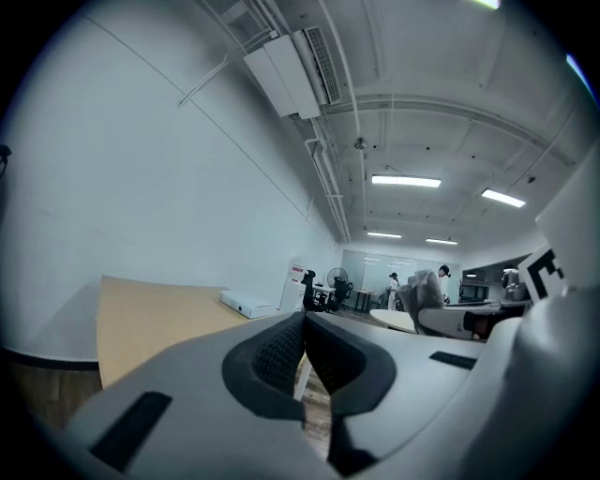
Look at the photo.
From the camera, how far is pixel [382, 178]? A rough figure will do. around 210 cm
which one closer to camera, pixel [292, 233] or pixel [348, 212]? pixel [292, 233]
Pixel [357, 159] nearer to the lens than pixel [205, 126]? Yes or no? no
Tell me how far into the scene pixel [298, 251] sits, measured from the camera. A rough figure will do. around 276 cm
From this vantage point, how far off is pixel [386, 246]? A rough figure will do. around 532 cm
